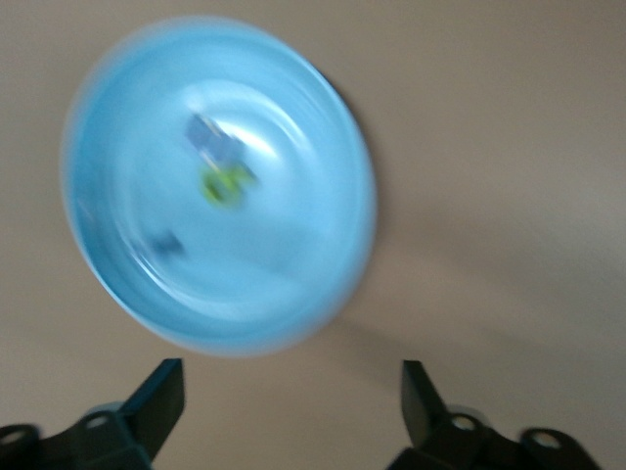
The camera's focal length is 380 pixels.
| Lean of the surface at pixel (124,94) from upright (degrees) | 65 |
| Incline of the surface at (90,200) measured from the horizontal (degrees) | 32 |
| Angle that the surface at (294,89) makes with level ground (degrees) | 27 |
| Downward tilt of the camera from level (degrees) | 75 |
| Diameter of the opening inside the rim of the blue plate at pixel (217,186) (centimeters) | 19 |
